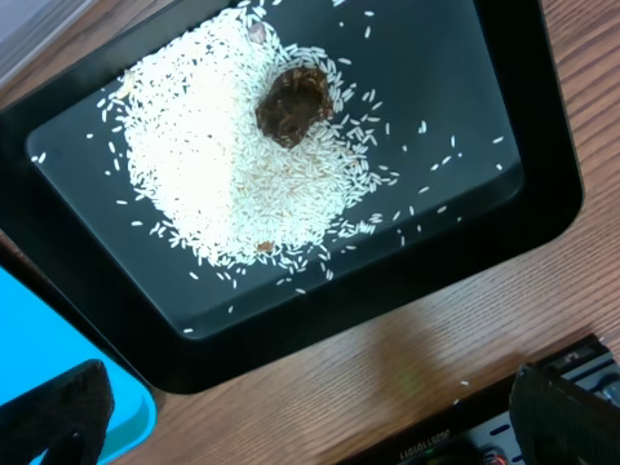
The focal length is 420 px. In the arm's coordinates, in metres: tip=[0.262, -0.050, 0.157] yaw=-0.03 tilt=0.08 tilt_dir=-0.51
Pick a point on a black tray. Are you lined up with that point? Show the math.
Black tray: at (517, 206)
Where the gripper would land: (291, 168)
Offset right in the picture ≈ 0.136 m
Offset up in the picture ≈ -0.026 m
Picture right, in the arm's axes = (cos(yaw), sin(yaw)) = (cos(-0.03), sin(-0.03)) = (1.000, -0.030)
Picture up, in the arm's axes = (-sin(yaw), cos(yaw)) = (0.030, 1.000)
Move = offset right · picture right + offset up · picture up = 0.136 · (1.000, -0.030) + (-0.026) · (0.030, 1.000) = (0.135, -0.030) m
Target = tip + move = (0.262, -0.050) + (0.135, -0.030) = (0.397, -0.080) m
Distance to move = √(0.135² + (-0.030)²) = 0.138 m
Lined up (within 0.02 m)? 0.138 ≥ 0.02, so no
